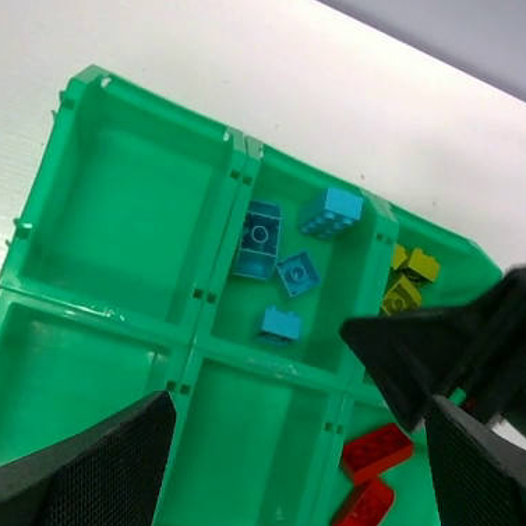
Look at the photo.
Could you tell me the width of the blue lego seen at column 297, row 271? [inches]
In reality, the blue lego seen at column 297, row 271 is 1.2in wide.
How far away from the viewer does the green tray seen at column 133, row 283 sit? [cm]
In this image, the depth of the green tray seen at column 133, row 283 is roughly 42.7cm.
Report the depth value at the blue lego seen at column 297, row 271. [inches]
The blue lego seen at column 297, row 271 appears at a camera distance of 18.6in.
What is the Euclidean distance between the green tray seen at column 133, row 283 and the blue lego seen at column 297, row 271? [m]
From the green tray seen at column 133, row 283 to the blue lego seen at column 297, row 271 it is 0.136m.
